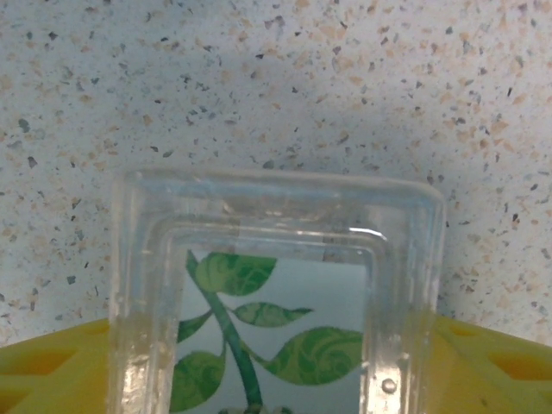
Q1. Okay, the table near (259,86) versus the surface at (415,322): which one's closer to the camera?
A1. The surface at (415,322).

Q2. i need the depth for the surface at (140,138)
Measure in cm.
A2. 11 cm.

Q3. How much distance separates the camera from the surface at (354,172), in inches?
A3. 4 in.

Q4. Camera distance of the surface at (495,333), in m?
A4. 0.08 m.

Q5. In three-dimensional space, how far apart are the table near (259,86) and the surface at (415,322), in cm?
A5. 8 cm.

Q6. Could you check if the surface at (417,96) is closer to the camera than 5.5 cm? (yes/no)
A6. No.

